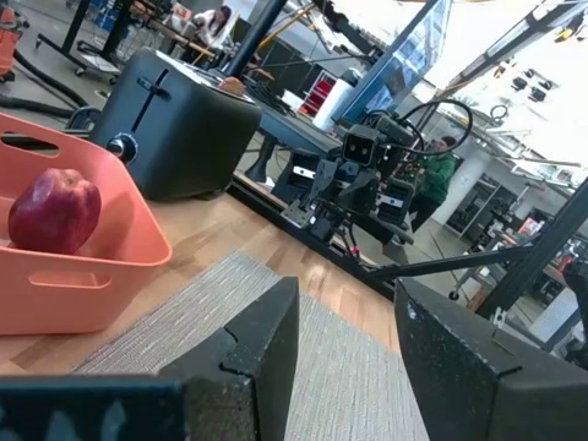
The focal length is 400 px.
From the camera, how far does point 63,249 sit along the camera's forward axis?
334 mm

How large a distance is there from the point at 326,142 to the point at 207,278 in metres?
0.794

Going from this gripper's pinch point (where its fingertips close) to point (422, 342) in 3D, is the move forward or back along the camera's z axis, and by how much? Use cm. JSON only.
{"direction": "back", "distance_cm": 2.4}

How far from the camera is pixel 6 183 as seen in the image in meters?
0.382

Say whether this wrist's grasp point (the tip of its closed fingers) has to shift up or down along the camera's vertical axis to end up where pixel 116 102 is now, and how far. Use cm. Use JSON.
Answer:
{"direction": "up", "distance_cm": 17.5}

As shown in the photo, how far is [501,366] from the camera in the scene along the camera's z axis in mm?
59

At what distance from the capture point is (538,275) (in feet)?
2.397

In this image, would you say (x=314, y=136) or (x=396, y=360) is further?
(x=314, y=136)

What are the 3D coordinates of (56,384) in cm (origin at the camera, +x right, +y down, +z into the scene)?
(-2.1, 1.5, 3.6)

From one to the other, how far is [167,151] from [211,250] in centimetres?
14.3

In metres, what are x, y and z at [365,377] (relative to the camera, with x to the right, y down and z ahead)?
(0.084, 0.184, 0.457)

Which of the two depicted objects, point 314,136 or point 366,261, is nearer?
point 366,261

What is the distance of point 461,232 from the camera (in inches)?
183.35

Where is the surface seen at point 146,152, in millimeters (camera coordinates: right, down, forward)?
(-194, -90, 532)

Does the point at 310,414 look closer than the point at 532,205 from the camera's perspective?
Yes

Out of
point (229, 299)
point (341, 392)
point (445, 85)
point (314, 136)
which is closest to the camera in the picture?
point (341, 392)

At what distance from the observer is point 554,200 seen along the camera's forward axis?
13.991ft

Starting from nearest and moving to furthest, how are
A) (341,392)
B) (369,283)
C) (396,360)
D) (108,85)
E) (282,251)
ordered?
(341,392)
(396,360)
(282,251)
(369,283)
(108,85)

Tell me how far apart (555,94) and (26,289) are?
503.1 cm

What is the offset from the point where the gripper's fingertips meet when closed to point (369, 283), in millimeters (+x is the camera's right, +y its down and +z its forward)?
(136, 106, 676)

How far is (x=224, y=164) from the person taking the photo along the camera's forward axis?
690 millimetres

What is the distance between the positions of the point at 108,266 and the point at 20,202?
0.403 feet

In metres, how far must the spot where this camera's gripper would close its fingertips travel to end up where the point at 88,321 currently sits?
0.252

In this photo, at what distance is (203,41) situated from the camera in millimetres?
4356

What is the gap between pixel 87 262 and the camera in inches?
9.92

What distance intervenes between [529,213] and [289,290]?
198.51 inches

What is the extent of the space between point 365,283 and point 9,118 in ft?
2.019
